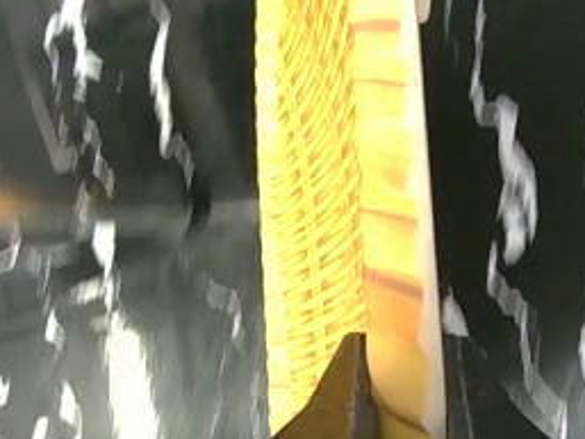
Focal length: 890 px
pixel <426, 290> depth (from camera): 11.0 cm
pixel <558, 192> depth (from camera): 30.1 cm
pixel <30, 55> depth (from camera): 40.8 cm
pixel <554, 10> depth (from camera): 29.9 cm
